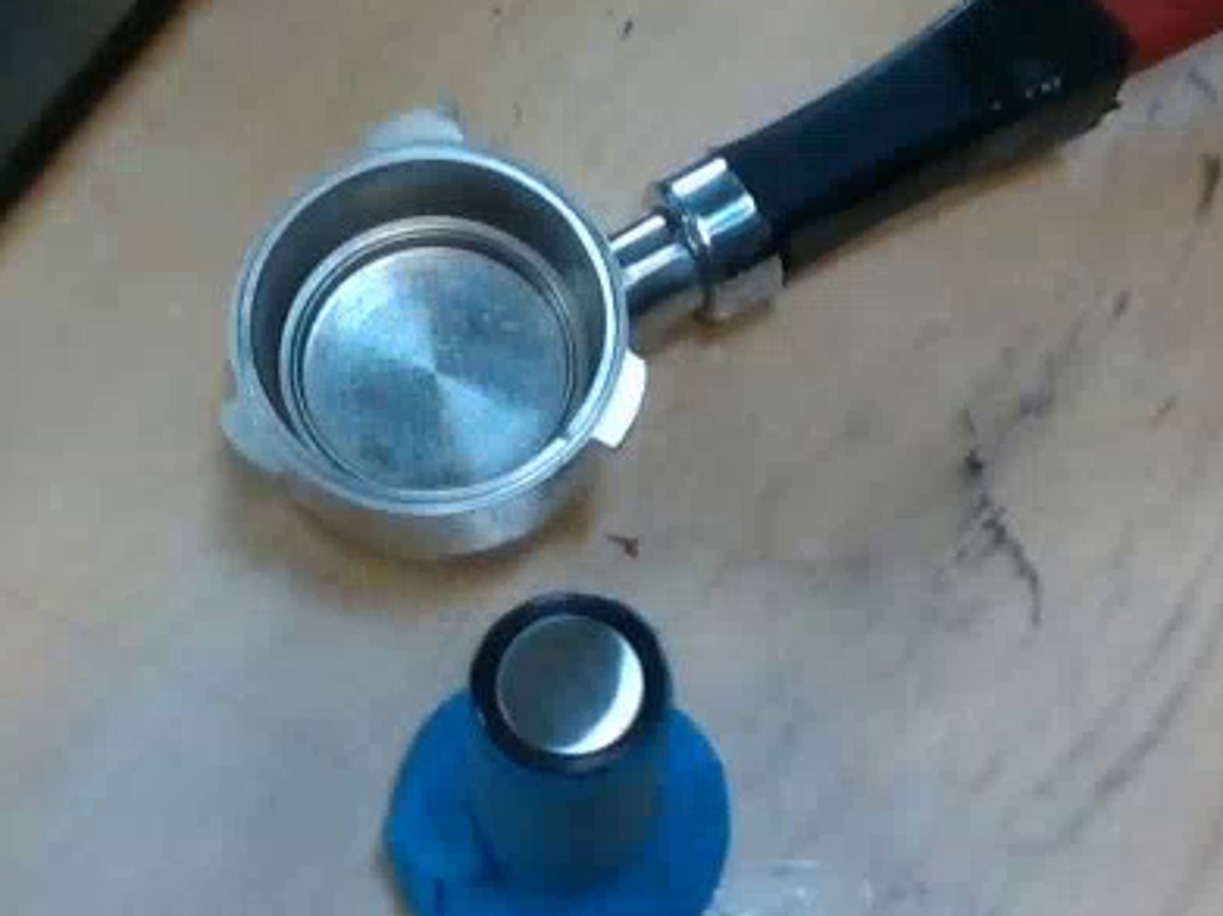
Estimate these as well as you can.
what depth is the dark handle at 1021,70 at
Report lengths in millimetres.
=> Depth: 316 millimetres.
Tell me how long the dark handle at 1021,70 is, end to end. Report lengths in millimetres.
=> Around 69 millimetres long.
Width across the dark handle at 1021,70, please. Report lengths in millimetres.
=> About 25 millimetres across.
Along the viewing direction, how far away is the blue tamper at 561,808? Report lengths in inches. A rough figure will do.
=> Around 9 inches.
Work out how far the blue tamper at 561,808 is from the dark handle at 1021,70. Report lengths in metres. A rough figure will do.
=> My estimate is 0.16 metres.
